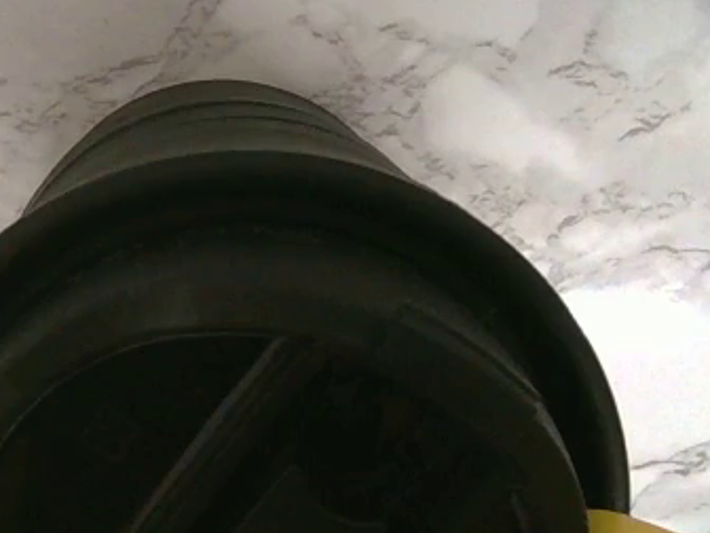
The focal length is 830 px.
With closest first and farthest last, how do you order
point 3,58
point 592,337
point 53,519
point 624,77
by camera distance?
point 53,519 < point 3,58 < point 624,77 < point 592,337

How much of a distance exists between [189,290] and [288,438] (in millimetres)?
17

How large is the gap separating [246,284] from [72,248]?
0.024 meters

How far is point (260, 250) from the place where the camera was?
0.080 metres

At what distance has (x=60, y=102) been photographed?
0.179 metres

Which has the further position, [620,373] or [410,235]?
[620,373]

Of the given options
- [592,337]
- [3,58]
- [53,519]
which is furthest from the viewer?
[592,337]

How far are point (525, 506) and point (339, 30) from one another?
0.129m

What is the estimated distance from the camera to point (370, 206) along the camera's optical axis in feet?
0.307

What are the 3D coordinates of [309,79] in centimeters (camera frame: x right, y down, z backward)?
(-1.1, -4.2, -18.7)

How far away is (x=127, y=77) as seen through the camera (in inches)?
7.08

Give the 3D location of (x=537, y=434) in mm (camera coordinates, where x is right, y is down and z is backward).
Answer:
(17, 16, -80)

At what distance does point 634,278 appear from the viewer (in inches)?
8.55

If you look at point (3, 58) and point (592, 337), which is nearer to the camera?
point (3, 58)

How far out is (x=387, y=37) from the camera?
0.188 meters

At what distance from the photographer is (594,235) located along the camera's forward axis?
212mm

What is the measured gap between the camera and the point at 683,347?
226 mm

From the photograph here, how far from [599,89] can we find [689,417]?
9.4 cm

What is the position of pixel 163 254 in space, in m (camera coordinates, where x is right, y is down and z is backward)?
(-0.019, -0.001, -0.079)

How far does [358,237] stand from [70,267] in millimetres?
31

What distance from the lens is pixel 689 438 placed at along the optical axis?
0.236 metres

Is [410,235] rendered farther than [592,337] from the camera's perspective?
No

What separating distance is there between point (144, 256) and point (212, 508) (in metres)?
0.025
